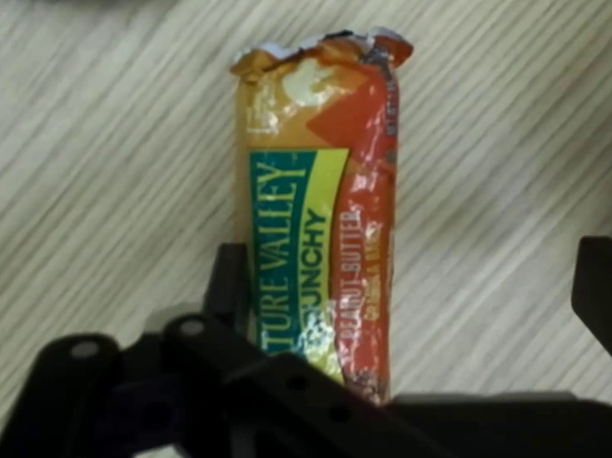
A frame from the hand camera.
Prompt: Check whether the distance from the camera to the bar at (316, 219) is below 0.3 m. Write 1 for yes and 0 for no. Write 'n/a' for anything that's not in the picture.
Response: 1

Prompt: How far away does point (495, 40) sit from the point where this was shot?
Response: Roughly 0.18 m.

